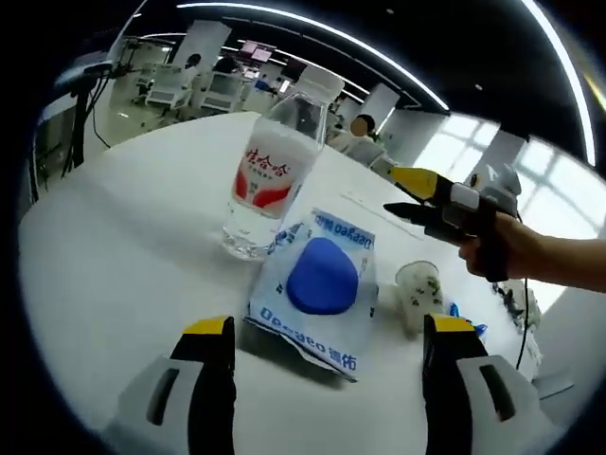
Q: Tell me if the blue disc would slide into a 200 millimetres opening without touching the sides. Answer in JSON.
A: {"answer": true}
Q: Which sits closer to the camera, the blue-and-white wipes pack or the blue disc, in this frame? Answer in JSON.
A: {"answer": "blue-and-white wipes pack"}
